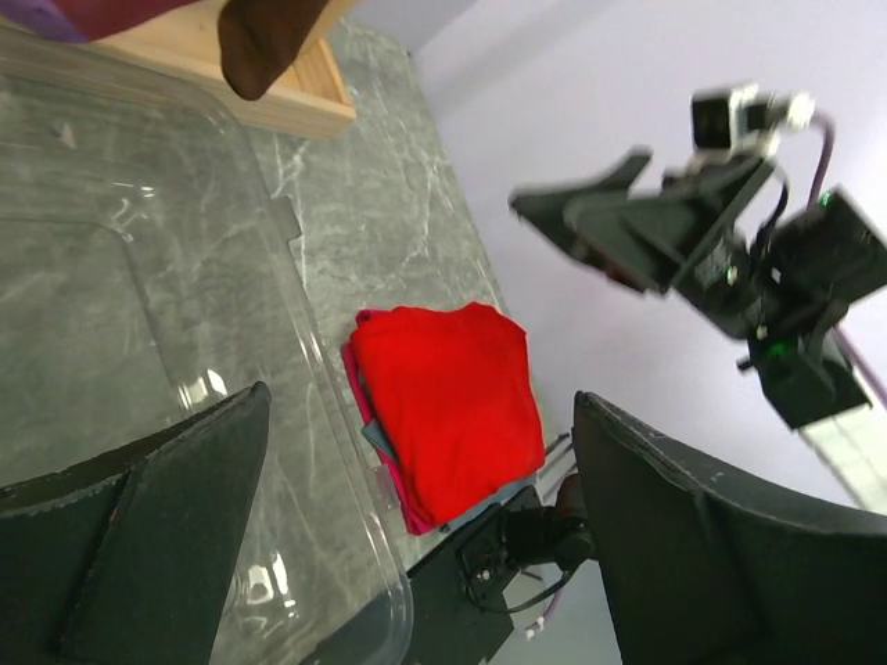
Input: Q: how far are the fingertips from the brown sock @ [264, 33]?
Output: Approximately 0.295 metres.
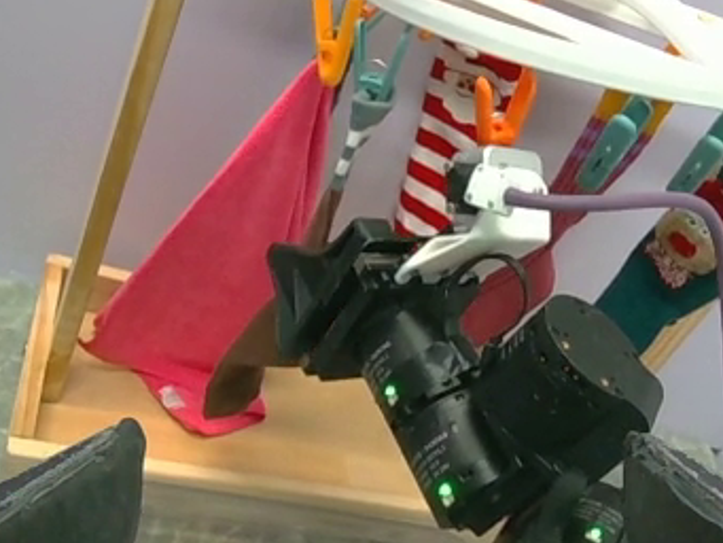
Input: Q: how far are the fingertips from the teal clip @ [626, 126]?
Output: Approximately 0.351 metres.
